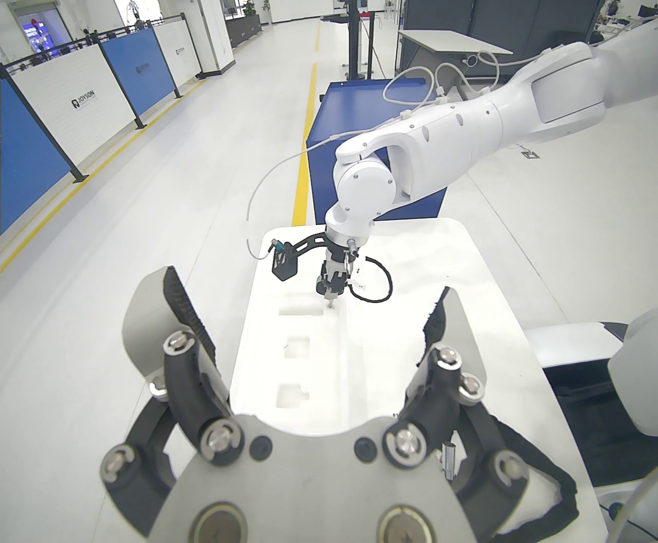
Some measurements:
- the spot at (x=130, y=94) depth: 3.25 m.
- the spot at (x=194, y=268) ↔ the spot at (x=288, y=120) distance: 2.40 m.
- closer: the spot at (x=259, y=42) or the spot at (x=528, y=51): The spot at (x=528, y=51).
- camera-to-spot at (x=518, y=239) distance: 1.47 m.
